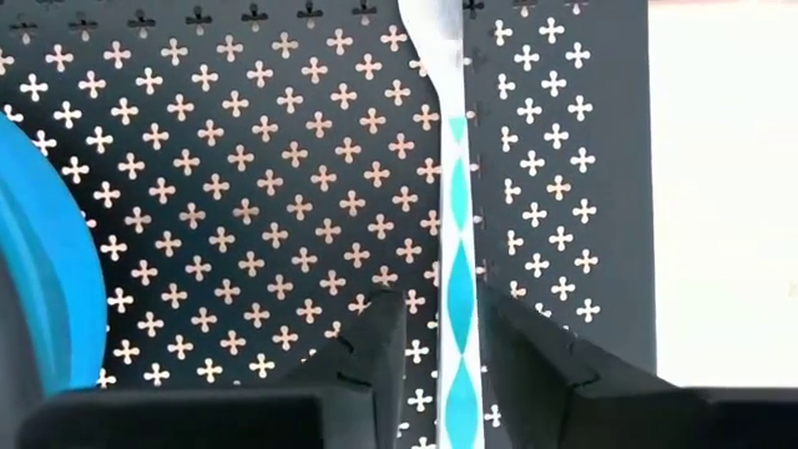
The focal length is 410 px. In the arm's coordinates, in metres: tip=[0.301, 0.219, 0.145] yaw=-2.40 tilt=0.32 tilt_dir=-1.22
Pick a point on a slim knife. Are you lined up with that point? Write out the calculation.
Slim knife: pixel (460, 250)
Going straight down, the gripper lands at: (432, 291)
Error right in the image ≈ 0.009 m
Error up in the image ≈ 0.012 m
Image right, in the arm's axes = (cos(yaw), sin(yaw)) = (cos(-2.40), sin(-2.40)) = (-0.737, -0.675)
Image up, in the arm's axes = (-sin(yaw), cos(yaw)) = (0.675, -0.737)
Move = error right · image right + error up · image up = 0.009 · (-0.737, -0.675) + 0.012 · (0.675, -0.737) = (0.001, -0.015) m
New position = tip + move = (0.301, 0.219) + (0.001, -0.015) = (0.302, 0.204) m
Length of the move = √(0.001² + (-0.015)²) = 0.015 m
Lined up (within 0.02 m)? 0.015 < 0.02, so yes
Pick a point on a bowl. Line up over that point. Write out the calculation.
Bowl: pixel (51, 275)
Going straight down, the gripper lands at: (432, 291)
Error right in the image ≈ -0.088 m
Error up in the image ≈ 0.012 m
Image right, in the arm's axes = (cos(yaw), sin(yaw)) = (cos(-2.40), sin(-2.40)) = (-0.737, -0.675)
Image up, in the arm's axes = (-sin(yaw), cos(yaw)) = (0.675, -0.737)
Move = error right · image right + error up · image up = -0.088 · (-0.737, -0.675) + 0.012 · (0.675, -0.737) = (0.073, 0.051) m
New position = tip + move = (0.301, 0.219) + (0.073, 0.051) = (0.374, 0.270) m
Length of the move = √(0.073² + 0.051²) = 0.089 m
Lined up before the move (within 0.02 m)? 0.089 ≥ 0.02, so no
